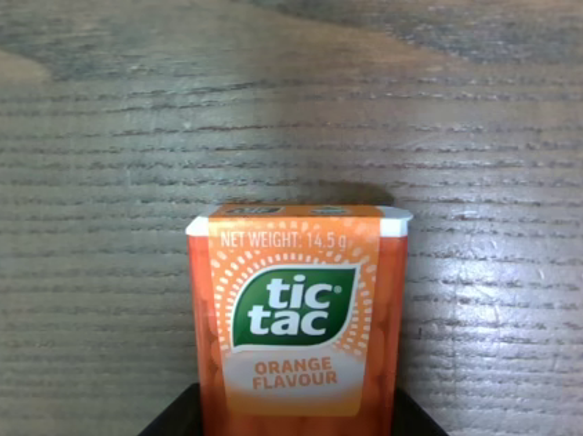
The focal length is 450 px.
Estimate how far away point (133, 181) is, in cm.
8.9
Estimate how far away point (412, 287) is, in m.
0.090
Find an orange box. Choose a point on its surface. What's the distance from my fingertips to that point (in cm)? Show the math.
Where the fingertips would meet: at (288, 415), depth ~ 9.6 cm
Orange box: at (299, 264), depth ~ 7.5 cm
Forward = object depth - fingertip depth = 7.5 - 9.6 = -2.1 cm
Right of the fingertips ~ 0.2 cm
Down from the fingertips ~ -3.3 cm
Total distance = sqrt(forward**2 + right**2 + down**2) = sqrt((-2.1)**2 + 0.2**2 + (-3.3)**2) = 3.9 cm
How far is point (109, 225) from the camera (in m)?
0.091
